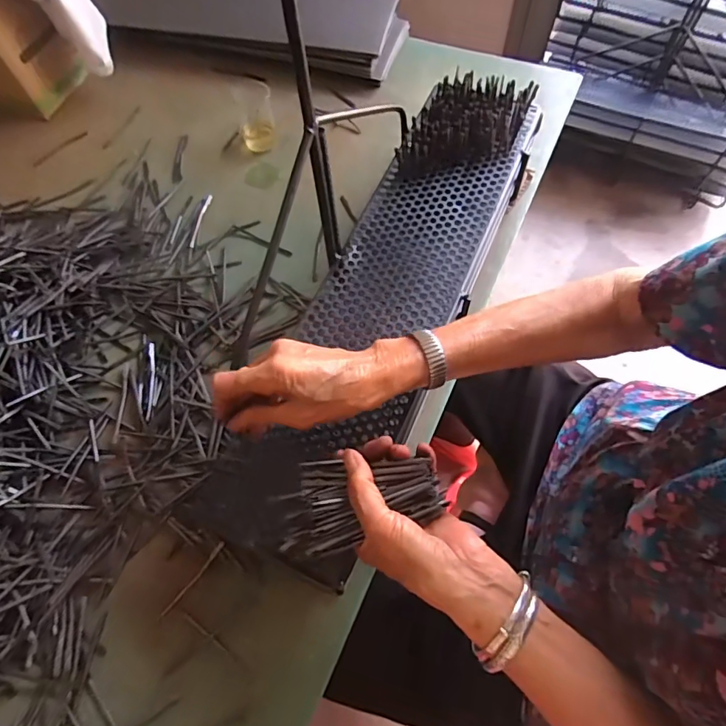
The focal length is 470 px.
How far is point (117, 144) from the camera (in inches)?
30.45

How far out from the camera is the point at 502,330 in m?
0.392

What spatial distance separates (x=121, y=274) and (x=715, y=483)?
2.119 feet

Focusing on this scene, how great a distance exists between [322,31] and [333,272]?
1.773 ft

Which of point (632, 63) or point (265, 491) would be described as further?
point (632, 63)

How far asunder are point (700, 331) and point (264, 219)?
526 millimetres

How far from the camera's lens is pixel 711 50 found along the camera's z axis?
4.075 feet

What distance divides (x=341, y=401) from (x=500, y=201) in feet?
1.094

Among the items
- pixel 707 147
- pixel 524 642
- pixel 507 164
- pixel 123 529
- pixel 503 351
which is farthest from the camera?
pixel 707 147

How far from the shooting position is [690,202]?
1.389 meters

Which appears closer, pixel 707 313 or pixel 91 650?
pixel 707 313

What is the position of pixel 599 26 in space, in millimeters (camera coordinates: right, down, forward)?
(704, -1003, 1409)

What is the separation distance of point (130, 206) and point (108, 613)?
520mm

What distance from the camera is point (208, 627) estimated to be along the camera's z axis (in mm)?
437

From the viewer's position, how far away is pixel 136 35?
0.803 metres

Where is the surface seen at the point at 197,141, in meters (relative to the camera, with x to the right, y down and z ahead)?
(-0.260, -0.348, 0.742)

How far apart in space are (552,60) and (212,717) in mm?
1840

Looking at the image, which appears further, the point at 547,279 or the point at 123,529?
the point at 547,279

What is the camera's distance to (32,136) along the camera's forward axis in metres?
0.736

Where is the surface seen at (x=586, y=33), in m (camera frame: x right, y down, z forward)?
(0.676, -0.998, 1.433)

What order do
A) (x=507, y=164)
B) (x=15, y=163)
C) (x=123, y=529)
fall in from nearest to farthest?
(x=123, y=529) < (x=507, y=164) < (x=15, y=163)

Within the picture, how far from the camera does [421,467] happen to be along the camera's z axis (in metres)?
0.360

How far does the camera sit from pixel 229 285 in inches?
23.98
